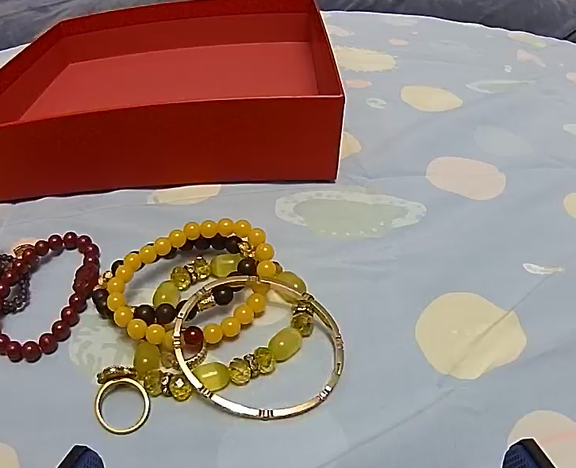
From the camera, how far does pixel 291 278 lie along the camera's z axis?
0.655 ft

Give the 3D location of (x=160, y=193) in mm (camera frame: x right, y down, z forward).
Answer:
(-67, -22, 256)

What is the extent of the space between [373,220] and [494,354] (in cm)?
9.0

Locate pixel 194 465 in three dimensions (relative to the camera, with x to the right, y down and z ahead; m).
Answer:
(-0.031, 0.073, 0.143)

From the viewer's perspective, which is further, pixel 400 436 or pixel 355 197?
pixel 355 197

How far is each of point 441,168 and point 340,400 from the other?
164 millimetres

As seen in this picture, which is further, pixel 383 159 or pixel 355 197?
pixel 383 159

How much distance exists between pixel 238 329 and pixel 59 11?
99.4 cm

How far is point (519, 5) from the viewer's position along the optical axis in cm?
91.4

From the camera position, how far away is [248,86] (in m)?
0.36

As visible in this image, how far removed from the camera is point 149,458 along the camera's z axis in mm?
145

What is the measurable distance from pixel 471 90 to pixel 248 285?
0.28 metres

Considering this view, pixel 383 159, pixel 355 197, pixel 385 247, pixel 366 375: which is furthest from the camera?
pixel 383 159

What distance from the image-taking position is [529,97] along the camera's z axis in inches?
14.48

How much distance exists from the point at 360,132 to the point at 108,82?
8.68 inches

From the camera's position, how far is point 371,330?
0.610 feet

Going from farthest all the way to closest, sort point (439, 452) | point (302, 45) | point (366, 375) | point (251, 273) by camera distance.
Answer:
point (302, 45) → point (251, 273) → point (366, 375) → point (439, 452)

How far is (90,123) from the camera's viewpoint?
0.23m

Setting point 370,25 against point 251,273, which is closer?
point 251,273

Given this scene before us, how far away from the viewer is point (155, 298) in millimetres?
194

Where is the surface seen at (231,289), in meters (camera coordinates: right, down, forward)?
(-0.022, 0.021, 0.192)

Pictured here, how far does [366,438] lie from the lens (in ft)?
0.49

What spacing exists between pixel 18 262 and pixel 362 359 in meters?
0.16
